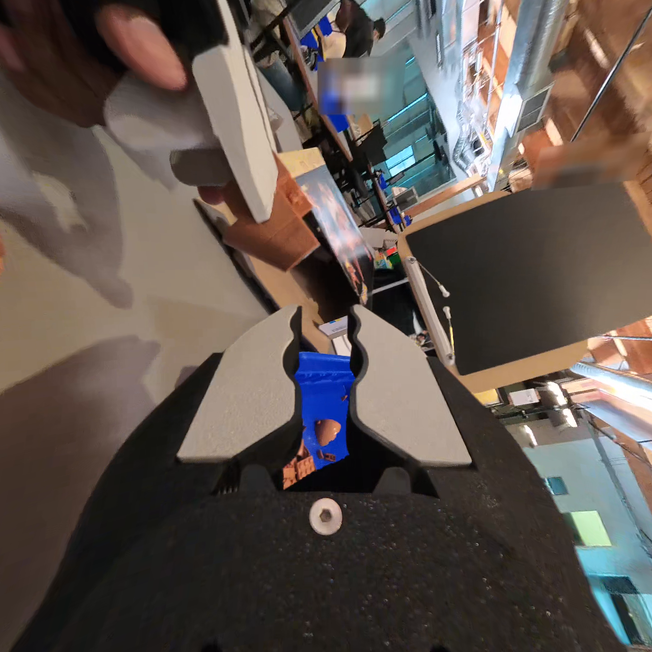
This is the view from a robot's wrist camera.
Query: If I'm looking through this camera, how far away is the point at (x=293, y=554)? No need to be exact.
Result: 5 centimeters
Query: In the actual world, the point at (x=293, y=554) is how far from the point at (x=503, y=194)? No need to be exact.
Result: 64 centimeters
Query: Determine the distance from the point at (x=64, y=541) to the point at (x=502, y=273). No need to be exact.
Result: 61 centimeters
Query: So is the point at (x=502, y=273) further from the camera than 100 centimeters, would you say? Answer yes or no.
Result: no
